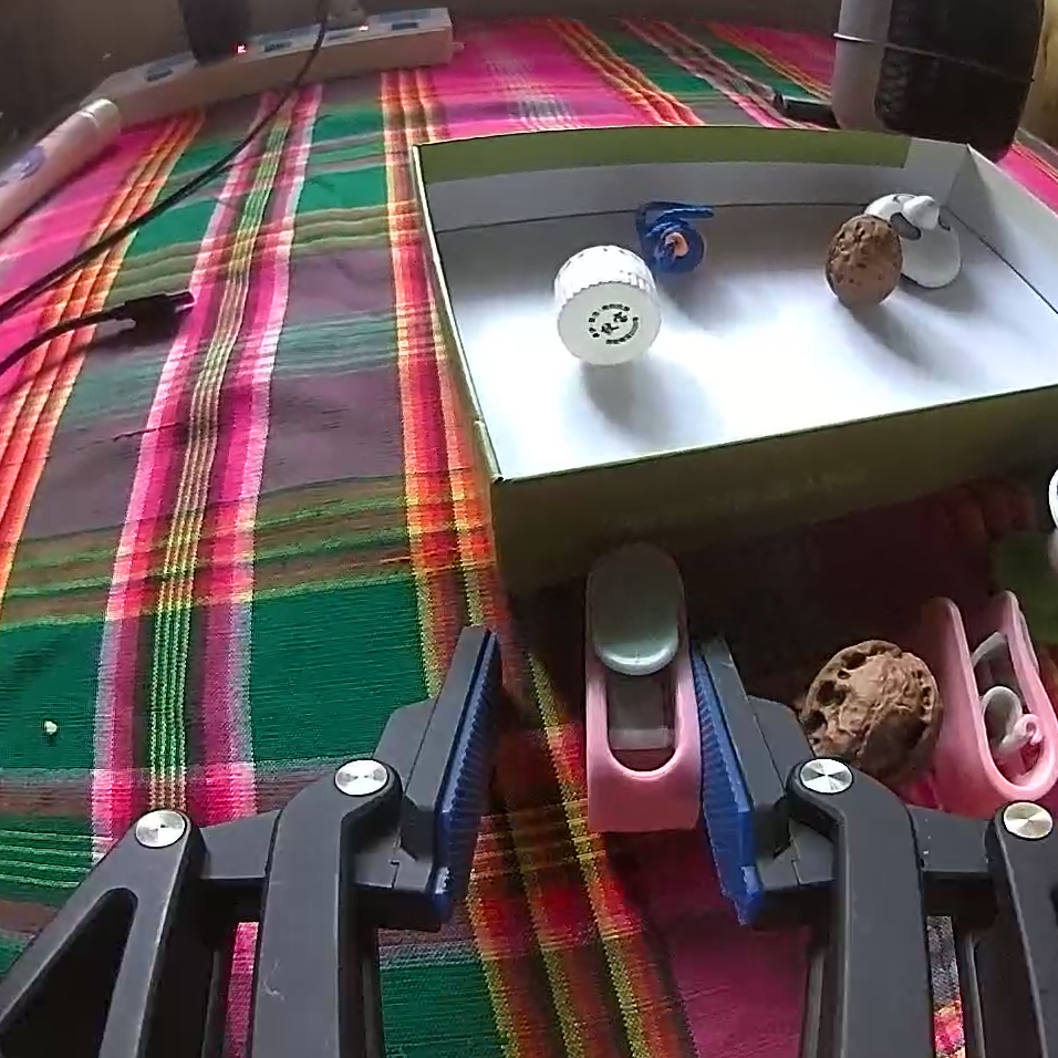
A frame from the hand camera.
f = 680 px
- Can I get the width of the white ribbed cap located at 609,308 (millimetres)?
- 26 millimetres
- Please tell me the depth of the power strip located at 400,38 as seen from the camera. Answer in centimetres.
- 34.5 centimetres
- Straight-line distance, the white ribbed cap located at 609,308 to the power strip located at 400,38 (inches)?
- 12.2 inches
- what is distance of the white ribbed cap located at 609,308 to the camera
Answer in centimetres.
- 16.7 centimetres
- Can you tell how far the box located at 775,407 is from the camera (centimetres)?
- 17.7 centimetres
